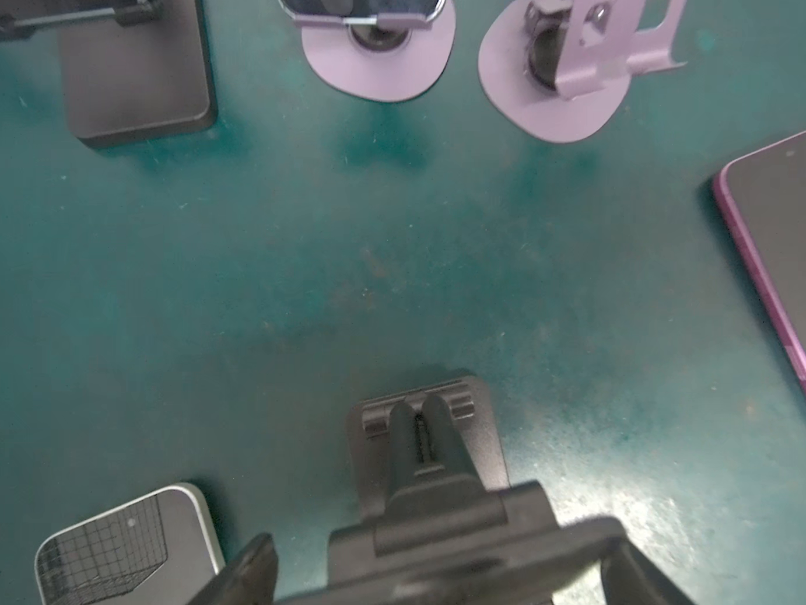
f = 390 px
Prompt: Tell me the horizontal and vertical moves to align the end effector with the purple stand near (377, 66).
Response: left: 2.9 centimeters, up: 11.5 centimeters

Prompt: Tell me the horizontal and vertical moves to align the end effector with the silver phone near (126, 576).
Response: left: 13.5 centimeters, down: 7.8 centimeters

Prompt: Along the approach direction, how far must the gripper still advance to reach the silver phone near (126, 576)?
Response: 5.1 centimeters

Prompt: How far does the hand have to reach forward to get level with the purple stand near (377, 66)?
Response: 19.3 centimeters

